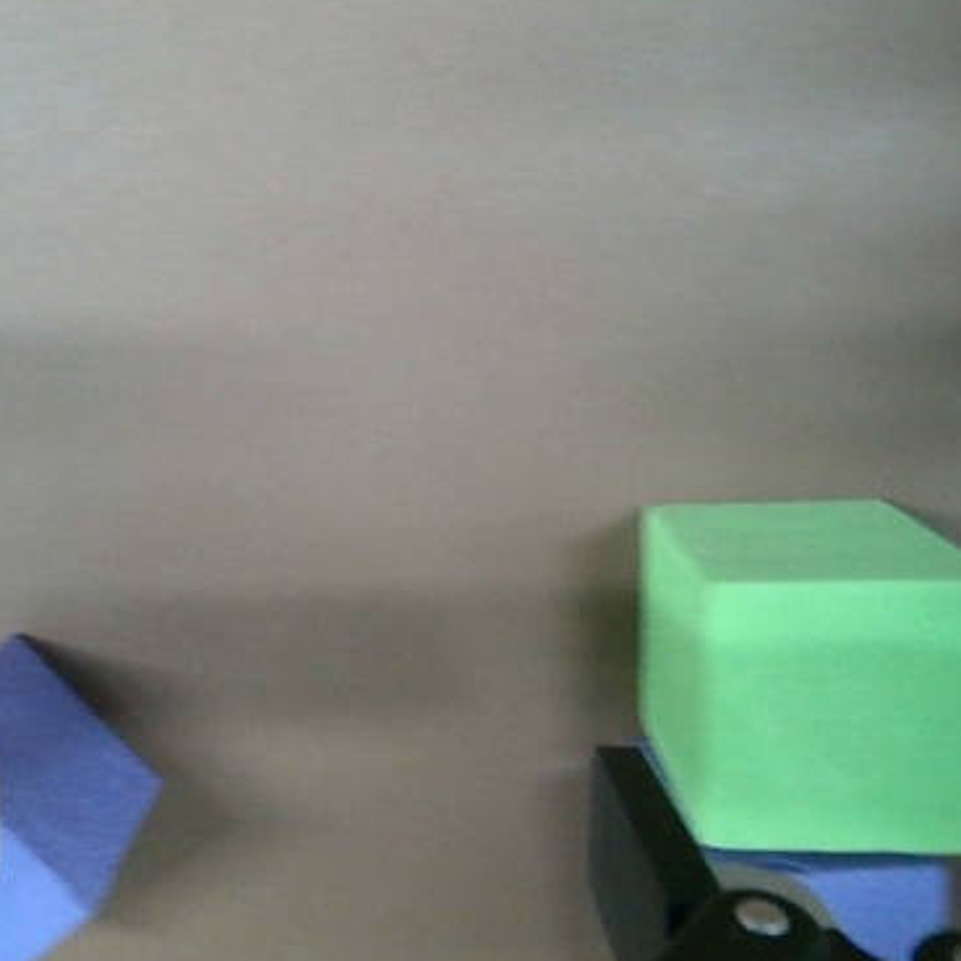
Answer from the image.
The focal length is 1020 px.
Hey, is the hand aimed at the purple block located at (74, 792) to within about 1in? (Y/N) N
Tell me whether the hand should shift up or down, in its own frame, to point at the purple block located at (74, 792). It's down.
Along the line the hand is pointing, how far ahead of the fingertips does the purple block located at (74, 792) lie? 3.5in along the approach axis.
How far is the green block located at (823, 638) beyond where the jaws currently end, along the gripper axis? The green block located at (823, 638): 1.6in.
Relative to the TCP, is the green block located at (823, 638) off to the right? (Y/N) Y
